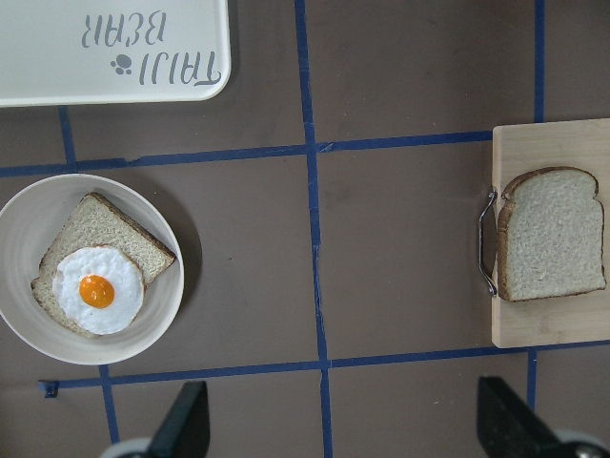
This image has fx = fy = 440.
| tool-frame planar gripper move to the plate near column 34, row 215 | 11.3 inches left and 1.6 inches up. |
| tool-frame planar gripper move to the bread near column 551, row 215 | 9.2 inches right and 1.6 inches up. |
